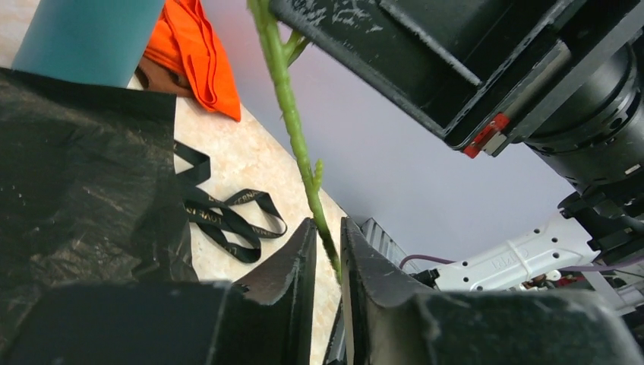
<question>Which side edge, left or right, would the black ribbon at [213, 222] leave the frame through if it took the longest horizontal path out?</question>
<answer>Right.</answer>
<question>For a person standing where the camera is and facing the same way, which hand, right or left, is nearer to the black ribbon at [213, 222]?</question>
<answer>Left.</answer>
